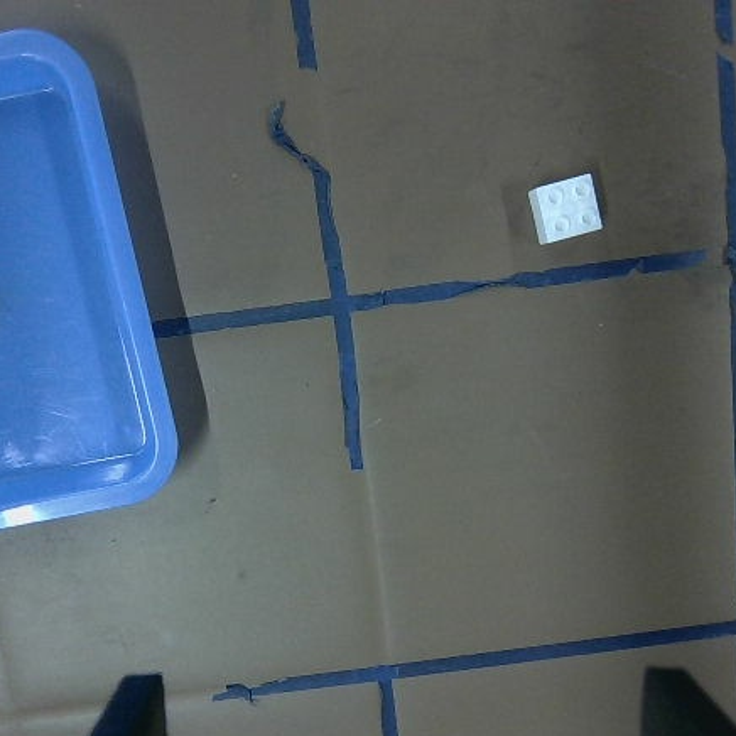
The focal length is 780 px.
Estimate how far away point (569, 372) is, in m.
0.474
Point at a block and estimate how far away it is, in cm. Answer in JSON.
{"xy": [564, 206], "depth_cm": 43.9}
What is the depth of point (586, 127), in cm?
44.9
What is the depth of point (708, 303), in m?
0.468
